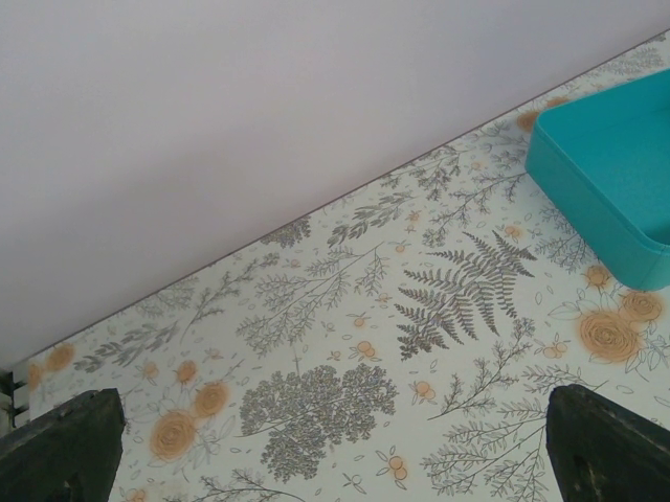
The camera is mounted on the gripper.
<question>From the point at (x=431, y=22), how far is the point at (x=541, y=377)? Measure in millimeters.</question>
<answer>321</answer>
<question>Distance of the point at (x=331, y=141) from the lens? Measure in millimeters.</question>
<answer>456</answer>
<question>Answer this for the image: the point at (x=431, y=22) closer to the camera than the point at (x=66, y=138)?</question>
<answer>no</answer>
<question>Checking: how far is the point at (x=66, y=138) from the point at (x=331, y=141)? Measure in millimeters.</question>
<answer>235</answer>
